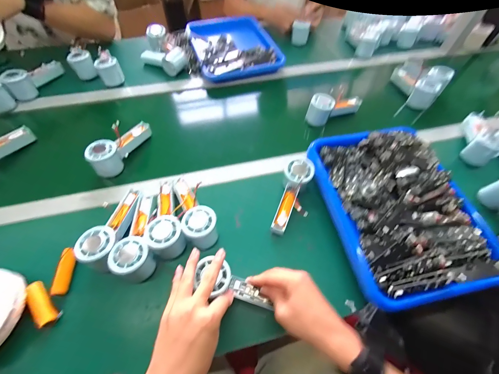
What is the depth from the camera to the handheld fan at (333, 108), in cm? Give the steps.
Opposite edges: (309, 103), (358, 110)
Real span parallel to the image plane ≈ 12.8 cm
Apparent span = √((358 − 309)² + (110 − 103)²) = 49 px
Focal length ≈ 230 px
Distance from the camera = focal length × real span ÷ apparent span = 230 × 12.8 ÷ 49 = 60.1 cm
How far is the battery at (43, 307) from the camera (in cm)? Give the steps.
Opposite edges: (29, 283), (50, 323)
Real span parallel to the image plane ≈ 6.9 cm
Apparent span = √((50 − 29)² + (323 − 283)²) = 45 px
Distance from the camera = focal length × real span ÷ apparent span = 230 × 6.9 ÷ 45 = 35.3 cm
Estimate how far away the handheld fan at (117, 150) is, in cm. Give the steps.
Opposite edges: (84, 159), (151, 130)
Real span parallel to the image plane ≈ 16.2 cm
Apparent span = √((151 − 84)² + (159 − 130)²) = 73 px
Distance from the camera = focal length × real span ÷ apparent span = 230 × 16.2 ÷ 73 = 51.0 cm
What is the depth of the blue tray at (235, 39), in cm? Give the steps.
Opposite edges: (192, 50), (281, 50)
Real span parallel to the image plane ≈ 28.9 cm
Apparent span = 281 − 192 = 89 px
Distance from the camera = focal length × real span ÷ apparent span = 230 × 28.9 ÷ 89 = 74.7 cm
